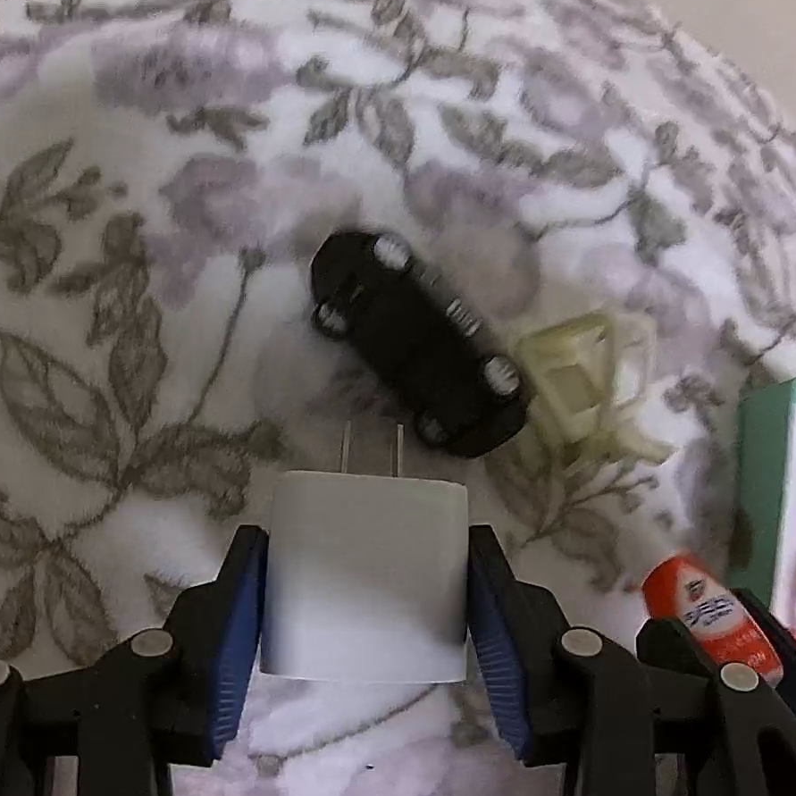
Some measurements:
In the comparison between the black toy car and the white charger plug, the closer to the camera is the white charger plug.
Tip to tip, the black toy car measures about 7.5 cm.
